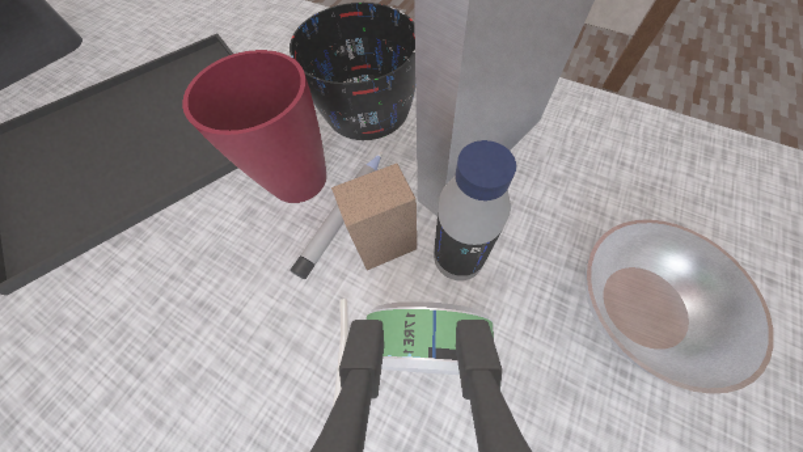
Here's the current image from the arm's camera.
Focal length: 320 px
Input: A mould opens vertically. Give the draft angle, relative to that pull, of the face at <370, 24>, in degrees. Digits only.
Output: 3
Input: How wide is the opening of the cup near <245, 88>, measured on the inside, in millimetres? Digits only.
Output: 79
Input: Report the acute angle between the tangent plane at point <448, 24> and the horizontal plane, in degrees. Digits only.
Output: 90
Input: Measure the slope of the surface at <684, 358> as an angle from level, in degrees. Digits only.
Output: 41
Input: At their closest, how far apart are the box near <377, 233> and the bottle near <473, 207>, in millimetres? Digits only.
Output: 15
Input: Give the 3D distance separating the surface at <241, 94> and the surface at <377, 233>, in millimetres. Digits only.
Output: 169
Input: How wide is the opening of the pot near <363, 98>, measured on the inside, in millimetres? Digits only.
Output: 118
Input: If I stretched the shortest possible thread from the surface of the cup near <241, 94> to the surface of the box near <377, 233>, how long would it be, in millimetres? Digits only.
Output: 52
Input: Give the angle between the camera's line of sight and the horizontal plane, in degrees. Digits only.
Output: 65
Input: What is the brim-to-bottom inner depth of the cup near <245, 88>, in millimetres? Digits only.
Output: 111
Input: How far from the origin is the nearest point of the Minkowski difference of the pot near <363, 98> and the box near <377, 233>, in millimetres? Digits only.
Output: 93
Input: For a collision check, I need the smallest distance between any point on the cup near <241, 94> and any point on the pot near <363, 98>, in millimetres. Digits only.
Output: 16
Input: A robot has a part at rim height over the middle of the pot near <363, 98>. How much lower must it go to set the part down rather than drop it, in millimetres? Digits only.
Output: 80
